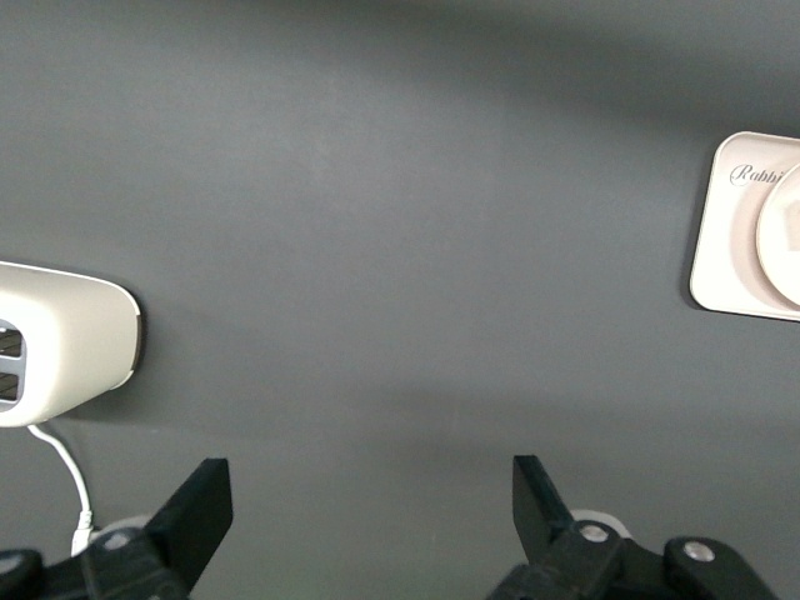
Operator: From the camera, how far is the white toaster at pixel x=63, y=344? Measure in centimetres. Round it.
Robot: 45 cm.
Operator: how do i move the hand so it points straight at the white toaster at pixel x=63, y=344, left/right and up/down
Measure in centimetres. Round it.
Robot: Move 31 cm to the left and 0 cm up.
